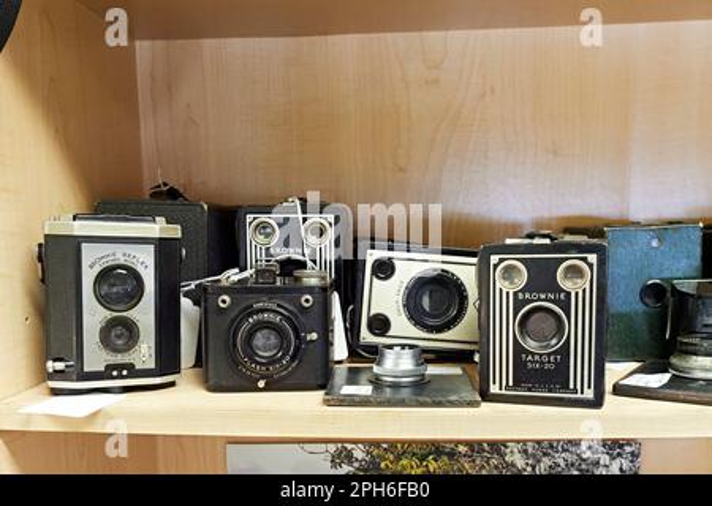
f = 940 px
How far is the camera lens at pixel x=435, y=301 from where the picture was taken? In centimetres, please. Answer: 74.3
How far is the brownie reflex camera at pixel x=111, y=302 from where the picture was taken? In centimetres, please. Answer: 66.6
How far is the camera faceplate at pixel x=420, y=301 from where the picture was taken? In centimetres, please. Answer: 74.3
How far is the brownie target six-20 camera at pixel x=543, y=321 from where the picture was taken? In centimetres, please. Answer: 64.1
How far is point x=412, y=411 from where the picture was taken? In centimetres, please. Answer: 63.2
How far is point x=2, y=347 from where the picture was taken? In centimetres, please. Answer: 65.9
